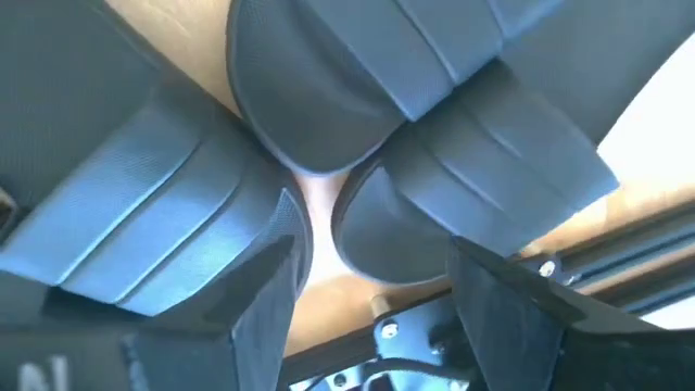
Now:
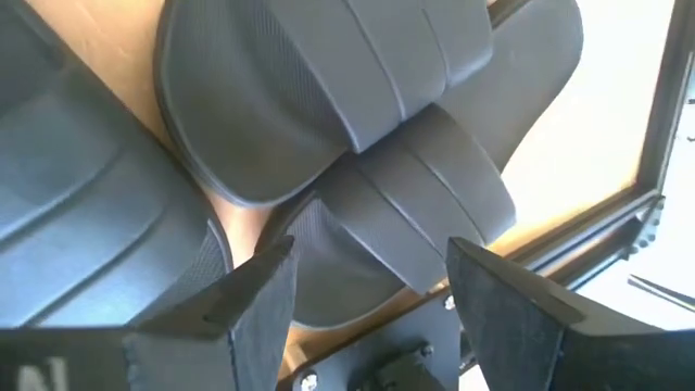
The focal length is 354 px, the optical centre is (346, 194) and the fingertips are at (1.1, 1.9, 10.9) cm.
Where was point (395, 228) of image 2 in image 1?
[456, 195]
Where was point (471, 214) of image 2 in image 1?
[550, 180]
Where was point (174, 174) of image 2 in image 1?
[249, 153]
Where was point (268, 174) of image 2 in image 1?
[332, 145]
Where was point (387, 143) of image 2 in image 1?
[445, 108]
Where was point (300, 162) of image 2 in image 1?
[361, 134]
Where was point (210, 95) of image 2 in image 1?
[278, 84]
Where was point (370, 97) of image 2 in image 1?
[412, 70]
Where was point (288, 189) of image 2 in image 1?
[352, 158]
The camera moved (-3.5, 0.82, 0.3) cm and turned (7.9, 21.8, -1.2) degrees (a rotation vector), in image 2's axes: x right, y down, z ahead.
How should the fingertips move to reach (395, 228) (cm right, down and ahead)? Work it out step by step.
In image 1: (456, 195)
Lens distortion: small
Without the rotation = (456, 195) rotated by (-7.9, -21.8, 1.2) degrees = (318, 244)
Shift in x = 318 − 395 = -77 px
Pixels from centre = 318 − 346 = -28 px
Depth = (focal length × move right − pixels from centre × move ahead) / shift = (354 × (-3.5) − (-28) × 0.3) / (-77) = (-1239 − (-8.4)) / (-77) = -1230.6 / (-77) = 16.0 cm
Right of the camera = (x − centre x) × depth / focal length = (395 − 346) × 16.0 / 354 = 2.2 cm
Down from the camera = (y − centre y) × depth / focal length = (228 − 194) × 16.0 / 354 = 1.5 cm
From the fingertips = (right, down, depth) − fingertips = (2.2, 1.5, 16.0) − (1.1, 1.9, 10.9) = (1.1, -0.4, 5.1) cm
If I closed now, would that point be between the fingertips? no
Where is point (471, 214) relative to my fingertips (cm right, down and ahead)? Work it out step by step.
In image 1: (550, 180)
Lens distortion: small
Without the rotation = (550, 180) rotated by (-7.9, -21.8, 1.2) degrees = (397, 231)
Shift in x = 397 − 471 = -74 px
Pixels from centre = 397 − 346 = 51 px
Depth = (focal length × move right − pixels from centre × move ahead) / shift = (354 × (-3.5) − 51 × 0.3) / (-74) = (-1239 − 15.3) / (-74) = -1254.3 / (-74) = 16.9 cm
Right of the camera = (x − centre x) × depth / focal length = (471 − 346) × 16.9 / 354 = 6.0 cm
Down from the camera = (y − centre y) × depth / focal length = (214 − 194) × 16.9 / 354 = 1.0 cm
From the fingertips = (right, down, depth) − fingertips = (6.0, 1.0, 16.9) − (1.1, 1.9, 10.9) = (4.9, -0.9, 6.0) cm
If I closed now, would that point be between the fingertips? no
